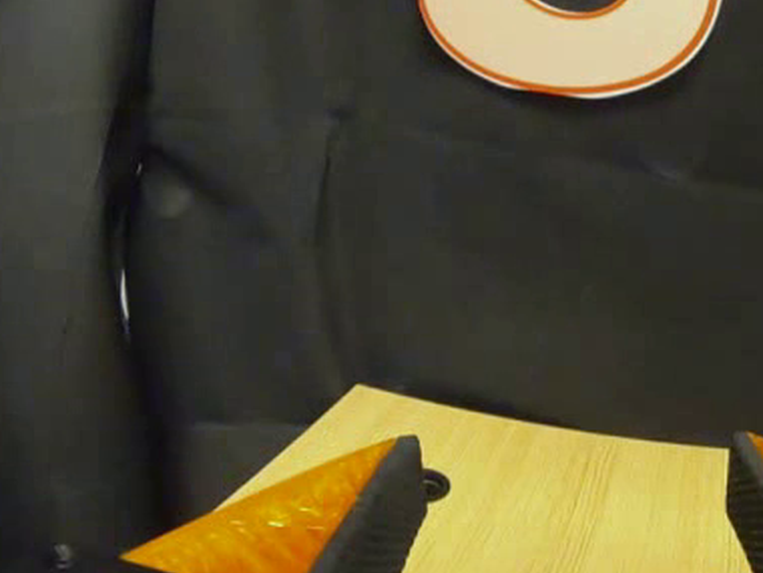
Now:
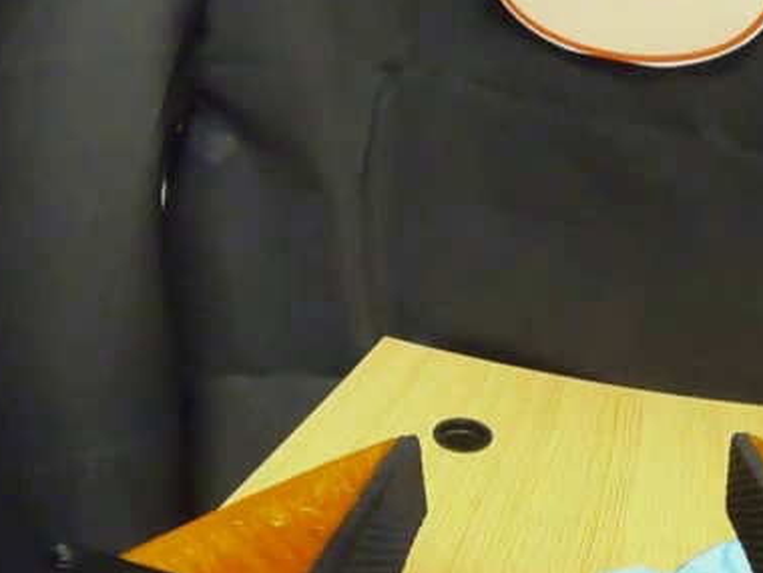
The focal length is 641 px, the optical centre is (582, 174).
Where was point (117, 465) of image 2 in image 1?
[92, 502]
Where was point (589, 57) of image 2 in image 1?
[526, 92]
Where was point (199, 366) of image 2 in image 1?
[176, 413]
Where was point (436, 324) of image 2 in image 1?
[405, 372]
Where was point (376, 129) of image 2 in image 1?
[328, 176]
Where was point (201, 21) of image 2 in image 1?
[146, 76]
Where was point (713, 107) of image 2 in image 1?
[667, 139]
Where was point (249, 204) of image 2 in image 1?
[208, 254]
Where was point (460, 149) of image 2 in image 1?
[408, 193]
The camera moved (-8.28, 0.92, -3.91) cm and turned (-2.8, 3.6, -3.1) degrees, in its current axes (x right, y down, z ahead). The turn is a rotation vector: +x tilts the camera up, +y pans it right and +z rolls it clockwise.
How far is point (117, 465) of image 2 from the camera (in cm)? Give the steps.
Same point in image 1: (92, 502)
Lens distortion: too large to triangulate
Depth ≈ 44.3 cm
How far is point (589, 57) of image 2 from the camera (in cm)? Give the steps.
Same point in image 1: (526, 92)
Lens distortion: too large to triangulate
Depth ≈ 56.4 cm
